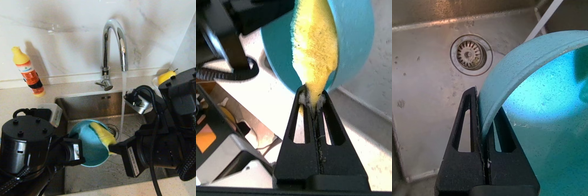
<question>Is point 485,60 in front of the bowl at 564,147, as seen from the camera? (yes/no)</question>
<answer>no</answer>
<question>What's the z-distance of point 440,122 from the camera?</question>
<answer>44.2cm</answer>
<question>How far is point 576,84 from where the picture was taken?</question>
<answer>15.7cm</answer>
